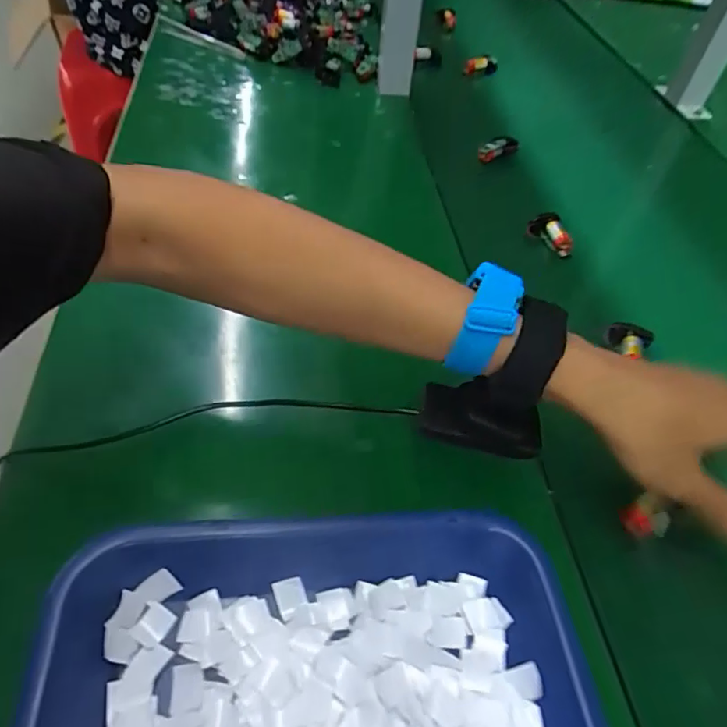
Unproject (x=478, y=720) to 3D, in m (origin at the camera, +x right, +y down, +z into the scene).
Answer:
(0.056, 0.173, 0.258)

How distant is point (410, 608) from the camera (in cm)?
28.9

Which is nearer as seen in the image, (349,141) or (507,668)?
(507,668)

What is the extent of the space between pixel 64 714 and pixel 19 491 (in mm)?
282

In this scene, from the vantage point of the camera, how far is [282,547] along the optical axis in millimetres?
283

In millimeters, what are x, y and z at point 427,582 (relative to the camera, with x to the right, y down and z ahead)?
(36, 124, 300)

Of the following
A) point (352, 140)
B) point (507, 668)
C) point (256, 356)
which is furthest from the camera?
point (352, 140)

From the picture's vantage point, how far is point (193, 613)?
274mm

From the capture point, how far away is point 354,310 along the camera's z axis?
0.880 feet

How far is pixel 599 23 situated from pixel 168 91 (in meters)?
0.990

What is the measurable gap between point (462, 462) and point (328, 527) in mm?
251

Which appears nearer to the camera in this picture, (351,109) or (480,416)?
(480,416)

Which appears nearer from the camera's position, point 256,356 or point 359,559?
point 359,559

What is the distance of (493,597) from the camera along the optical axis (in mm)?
296

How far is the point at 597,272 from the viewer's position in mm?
981

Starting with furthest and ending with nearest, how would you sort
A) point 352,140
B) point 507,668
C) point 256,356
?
point 352,140
point 256,356
point 507,668

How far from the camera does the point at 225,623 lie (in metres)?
0.272

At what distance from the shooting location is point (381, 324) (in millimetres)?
273

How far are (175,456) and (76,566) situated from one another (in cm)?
24.3

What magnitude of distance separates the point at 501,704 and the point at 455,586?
60mm

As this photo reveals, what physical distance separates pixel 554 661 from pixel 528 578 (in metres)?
0.040

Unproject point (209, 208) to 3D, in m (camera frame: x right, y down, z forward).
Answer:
(-0.076, -0.077, 0.263)

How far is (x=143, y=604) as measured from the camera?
0.273 metres
